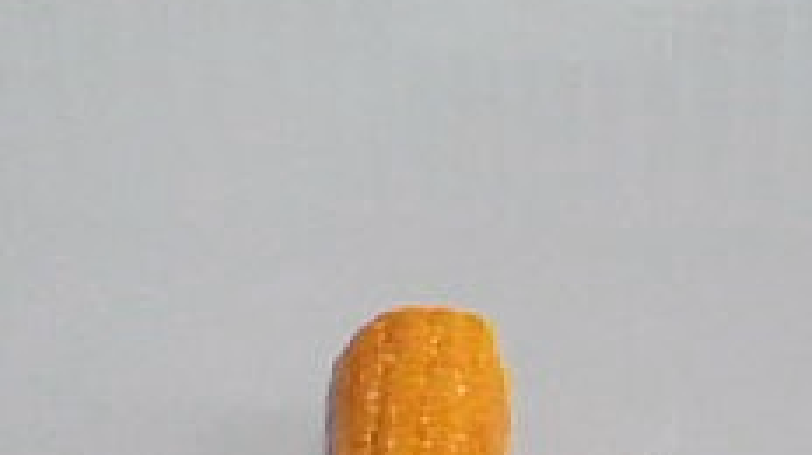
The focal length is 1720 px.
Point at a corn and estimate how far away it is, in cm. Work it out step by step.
Location: (421, 400)
Edge pixels: (329, 426), (504, 433)
Size in pixels = sqrt((504 - 329)^2 + (433 - 426)^2) = 175 px
Actual size ≈ 3.9 cm
Distance = focal length * actual size / size in pixels = 1720 * 3.9 / 175 = 38.3 cm
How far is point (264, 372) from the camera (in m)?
0.480
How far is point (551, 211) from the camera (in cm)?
56.6
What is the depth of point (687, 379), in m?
0.475
